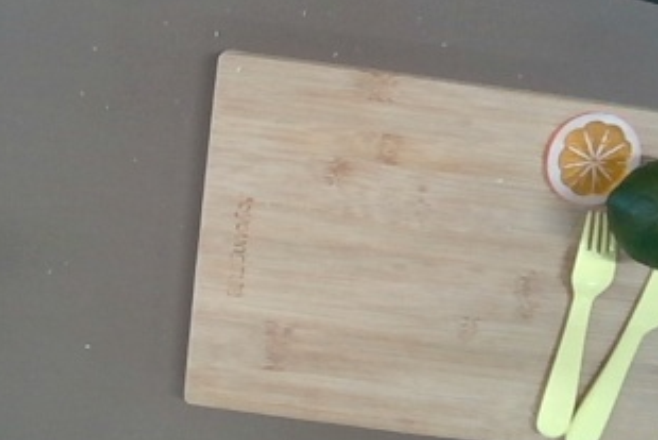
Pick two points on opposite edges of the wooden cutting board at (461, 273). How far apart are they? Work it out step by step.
Physical size ≈ 23.6 cm
Endpoints: (440, 434), (487, 88)
Size in pixels = sqrt((487 - 440)^2 + (434 - 88)^2) = 349 px
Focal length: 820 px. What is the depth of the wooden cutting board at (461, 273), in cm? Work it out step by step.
Distance = focal length * physical size / size in pixels = 820 * 23.6 / 349 = 55.4 cm
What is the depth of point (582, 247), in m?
0.513
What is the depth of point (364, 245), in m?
0.524
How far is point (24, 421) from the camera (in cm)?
58.2
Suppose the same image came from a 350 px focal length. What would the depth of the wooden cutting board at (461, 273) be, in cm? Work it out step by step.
Distance = focal length * physical size / size in pixels = 350 * 23.6 / 349 = 23.7 cm
